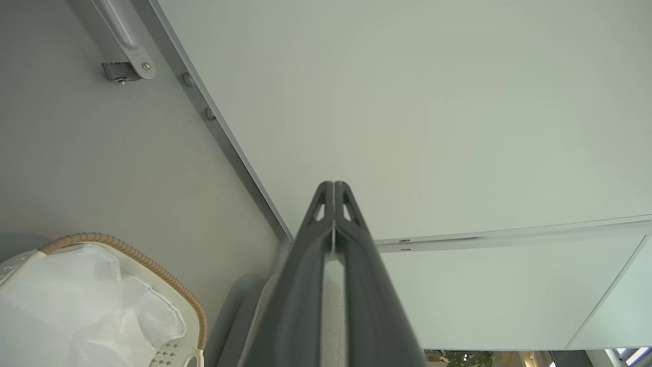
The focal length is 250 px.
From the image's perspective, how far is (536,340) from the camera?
1.116 m

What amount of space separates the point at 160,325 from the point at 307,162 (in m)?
0.476

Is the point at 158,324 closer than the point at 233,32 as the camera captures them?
Yes

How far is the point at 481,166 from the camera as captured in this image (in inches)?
24.67

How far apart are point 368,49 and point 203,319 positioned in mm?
599

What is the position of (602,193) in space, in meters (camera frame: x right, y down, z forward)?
(0.722, 0.049, 0.611)

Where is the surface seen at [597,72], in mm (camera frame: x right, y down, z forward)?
(527, -201, 449)

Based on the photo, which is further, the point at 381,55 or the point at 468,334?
the point at 468,334

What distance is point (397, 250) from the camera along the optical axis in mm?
872

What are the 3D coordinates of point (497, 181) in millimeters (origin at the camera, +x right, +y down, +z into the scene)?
(451, 16, 645)

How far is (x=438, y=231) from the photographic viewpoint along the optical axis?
790mm

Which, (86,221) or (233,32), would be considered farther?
(233,32)

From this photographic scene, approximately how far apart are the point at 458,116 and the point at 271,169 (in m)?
0.507

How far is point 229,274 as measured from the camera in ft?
2.283

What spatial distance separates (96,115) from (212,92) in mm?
246

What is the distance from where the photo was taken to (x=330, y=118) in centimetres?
61.0

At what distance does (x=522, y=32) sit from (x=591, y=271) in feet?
2.903

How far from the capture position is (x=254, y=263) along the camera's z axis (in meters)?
0.810

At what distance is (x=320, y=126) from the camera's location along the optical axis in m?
0.626

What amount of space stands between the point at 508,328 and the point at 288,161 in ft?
4.053

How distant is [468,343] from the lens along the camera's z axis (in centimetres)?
121.1

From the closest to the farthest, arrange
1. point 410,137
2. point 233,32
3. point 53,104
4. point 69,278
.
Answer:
point 69,278
point 53,104
point 233,32
point 410,137

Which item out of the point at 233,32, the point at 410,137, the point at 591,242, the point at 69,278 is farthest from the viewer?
the point at 591,242
